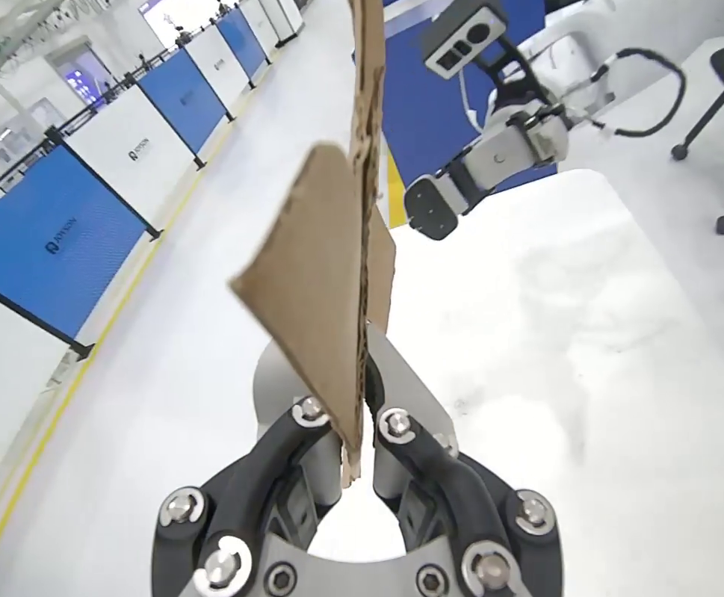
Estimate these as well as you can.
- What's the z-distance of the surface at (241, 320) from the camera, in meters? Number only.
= 1.99
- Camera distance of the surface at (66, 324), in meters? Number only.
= 2.46
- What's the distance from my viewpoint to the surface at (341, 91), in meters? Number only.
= 3.82
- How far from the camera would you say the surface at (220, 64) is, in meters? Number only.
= 5.25
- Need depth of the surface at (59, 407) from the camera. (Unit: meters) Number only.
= 2.11
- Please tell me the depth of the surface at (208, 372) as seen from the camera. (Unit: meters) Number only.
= 1.82
